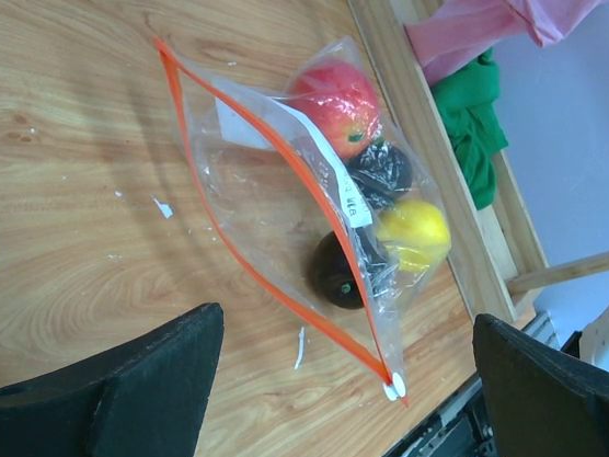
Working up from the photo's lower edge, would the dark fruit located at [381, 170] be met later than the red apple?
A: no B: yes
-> A
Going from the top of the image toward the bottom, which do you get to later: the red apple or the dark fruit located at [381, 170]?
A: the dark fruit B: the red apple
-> A
